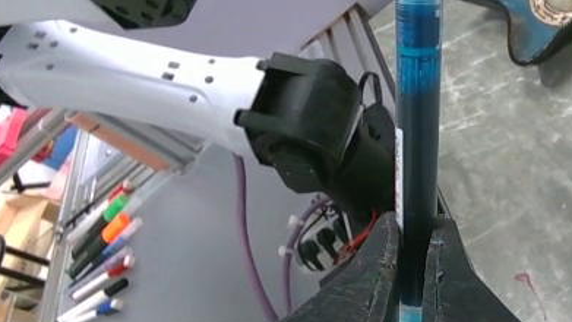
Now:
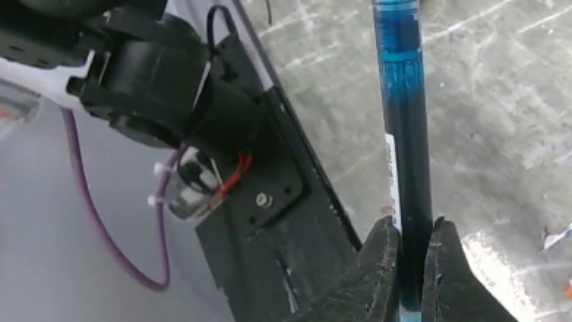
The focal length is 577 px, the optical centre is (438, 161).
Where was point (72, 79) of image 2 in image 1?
[239, 111]
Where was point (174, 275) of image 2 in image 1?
out of view
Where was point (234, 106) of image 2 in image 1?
[377, 160]
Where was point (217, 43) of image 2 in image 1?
[365, 105]
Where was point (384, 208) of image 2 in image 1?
[518, 275]
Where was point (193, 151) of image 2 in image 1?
[329, 206]
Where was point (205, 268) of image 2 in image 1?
hidden
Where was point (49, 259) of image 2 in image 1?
[176, 301]
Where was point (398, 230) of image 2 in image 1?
on the gripper
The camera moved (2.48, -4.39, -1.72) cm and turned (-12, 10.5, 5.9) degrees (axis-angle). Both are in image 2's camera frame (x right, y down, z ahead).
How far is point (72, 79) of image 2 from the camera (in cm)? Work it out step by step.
In image 1: (239, 111)
Lens distortion: small
Without the rotation = (239, 111) rotated by (12, -10.5, -5.9) degrees = (88, 5)
Disparity in y = 5 - 79 = -74 px
Pixels from centre = 5 - 161 = -156 px
Depth = (focal length * move down - pixels from centre * move ahead) / disparity = (577 * (-4.39) - (-156) * (-1.72)) / (-74) = (-2533.03 - 268.32) / (-74) = -2801.35 / (-74) = 37.9 cm
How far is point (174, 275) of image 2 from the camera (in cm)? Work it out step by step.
In image 1: out of view, so can't triangulate
Depth by eye ~ 50.1 cm
